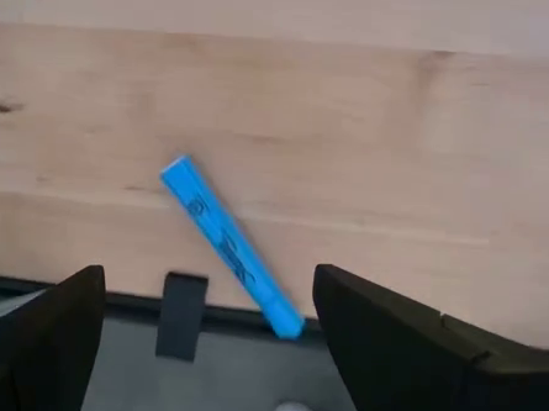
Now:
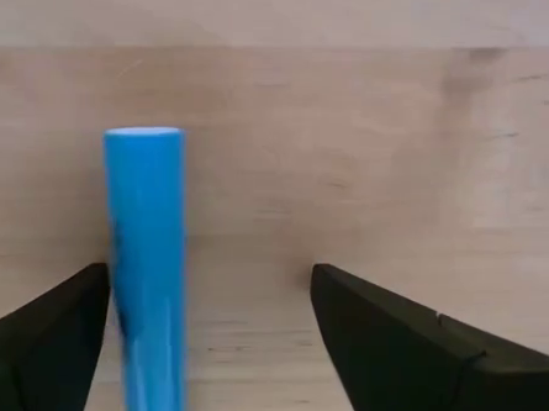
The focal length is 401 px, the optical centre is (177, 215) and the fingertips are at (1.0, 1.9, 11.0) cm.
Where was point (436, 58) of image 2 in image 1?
[414, 55]
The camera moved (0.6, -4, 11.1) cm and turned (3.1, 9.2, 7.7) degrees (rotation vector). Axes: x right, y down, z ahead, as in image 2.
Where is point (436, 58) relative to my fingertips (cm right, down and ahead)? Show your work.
Match in image 1: (414, 55)
Lens distortion: small
Without the rotation = (414, 55) rotated by (-3.1, -9.2, -7.7) degrees = (311, 67)
Shift in x = 311 - 436 = -125 px
Pixels from centre = 311 - 177 = 134 px
Depth = (focal length * move right - pixels from centre * move ahead) / shift = (401 * 0.6 - 134 * 11.1) / (-125) = (240.6 - 1487.4) / (-125) = -1246.8 / (-125) = 10.0 cm
Right of the camera ≈ 6.6 cm
Down from the camera ≈ -4.0 cm
From the fingertips = (right, down, depth) - fingertips = (6.6, -4.0, 10.0) - (1.0, 1.9, 11.0) = (5.6, -5.9, -1.0) cm
Between the fingers? no
